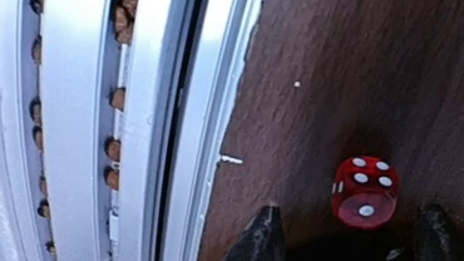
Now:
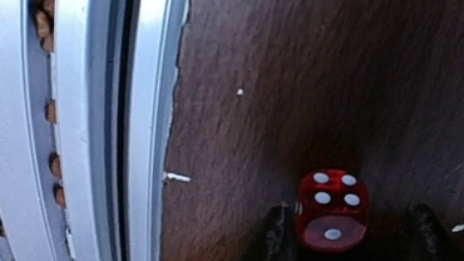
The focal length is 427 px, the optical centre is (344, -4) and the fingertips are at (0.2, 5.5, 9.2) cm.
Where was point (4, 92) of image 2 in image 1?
[74, 79]
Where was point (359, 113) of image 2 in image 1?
[395, 107]
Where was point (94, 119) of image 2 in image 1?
[159, 106]
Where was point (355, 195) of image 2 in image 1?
[388, 178]
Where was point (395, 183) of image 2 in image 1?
[421, 171]
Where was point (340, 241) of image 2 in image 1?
[372, 218]
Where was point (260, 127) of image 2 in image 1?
[310, 116]
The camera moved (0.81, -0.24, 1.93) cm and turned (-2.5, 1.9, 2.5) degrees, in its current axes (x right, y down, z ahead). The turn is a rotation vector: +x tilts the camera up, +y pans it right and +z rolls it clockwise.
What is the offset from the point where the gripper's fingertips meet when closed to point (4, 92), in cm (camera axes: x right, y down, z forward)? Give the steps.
Match in image 1: (74, 79)
Lens distortion: too large to triangulate
Depth by eye ≈ 8.6 cm
Right of the camera ≈ -9.0 cm
Down from the camera ≈ 2.5 cm
Offset = (right, down, depth) - fingertips = (-9.0, 2.5, 8.6) - (0.2, 5.5, 9.2) = (-9.2, -3.0, -0.6) cm
Between the fingers? no
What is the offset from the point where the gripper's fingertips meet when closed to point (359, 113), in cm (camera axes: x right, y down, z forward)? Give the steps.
Match in image 1: (395, 107)
Lens distortion: small
Without the rotation = (395, 107) rotated by (2.5, -1.9, -2.5) degrees = (385, 85)
Parallax in y = 85 - 113 = -28 px
Pixels from centre = 85 - (-4) = 89 px
Depth = (focal length × move down - pixels from centre × move ahead) / parallax = (427 × (-0.24) - 89 × 1.93) / (-28) = (-102.48 - 171.77) / (-28) = -274.25 / (-28) = 9.8 cm
Right of the camera = (x - centre x) × depth / focal length = (359 - 344) × 9.8 / 427 = 0.3 cm
Down from the camera = (y - centre y) × depth / focal length = (113 - (-4)) × 9.8 / 427 = 2.7 cm
Offset = (right, down, depth) - fingertips = (0.3, 2.7, 9.8) - (0.2, 5.5, 9.2) = (0.1, -2.8, 0.6) cm
Between the fingers? no
